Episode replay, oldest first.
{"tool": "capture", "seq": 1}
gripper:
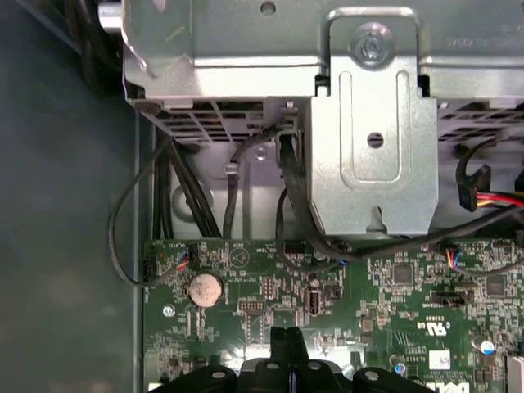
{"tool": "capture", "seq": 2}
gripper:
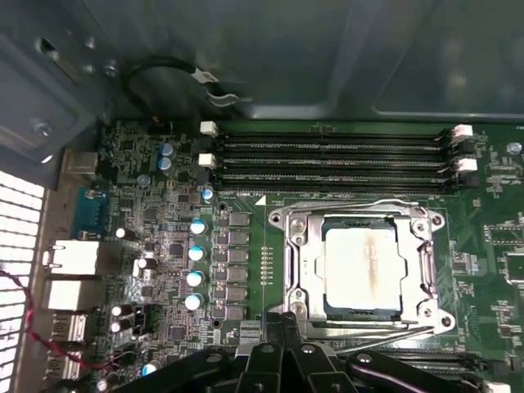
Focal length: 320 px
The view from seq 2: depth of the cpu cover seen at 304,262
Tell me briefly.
I'd say 7.1 in.
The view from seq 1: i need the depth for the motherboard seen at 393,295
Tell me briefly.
Estimated at 7.9 in.
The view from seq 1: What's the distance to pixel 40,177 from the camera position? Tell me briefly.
Roughly 4.5 in from the viewpoint.
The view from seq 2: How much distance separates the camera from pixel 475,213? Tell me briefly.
Depth: 7.5 in.
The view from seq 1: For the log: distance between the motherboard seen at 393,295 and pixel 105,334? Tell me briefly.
Approximately 6.5 in.
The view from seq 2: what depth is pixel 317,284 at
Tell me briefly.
Roughly 6.9 in from the viewpoint.
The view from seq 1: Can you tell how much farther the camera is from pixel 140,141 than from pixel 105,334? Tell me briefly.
Roughly 1.5 in farther from the camera.
